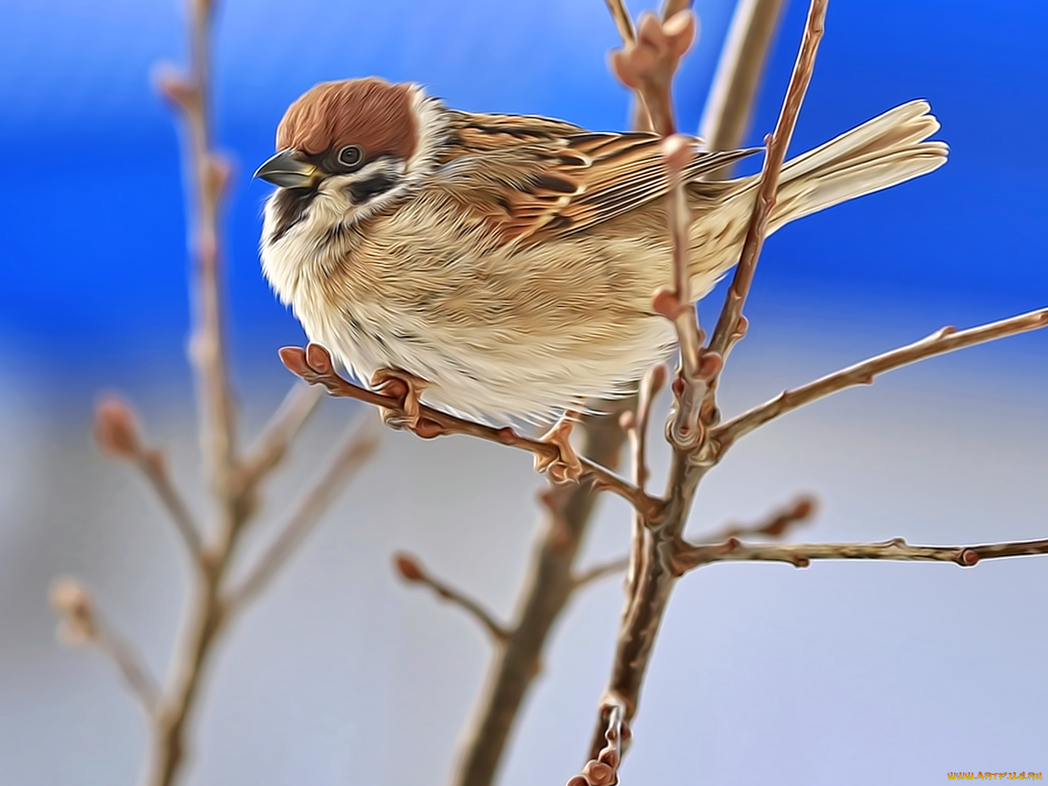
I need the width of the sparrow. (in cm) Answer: 5.5
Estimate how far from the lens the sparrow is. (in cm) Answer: 20.4
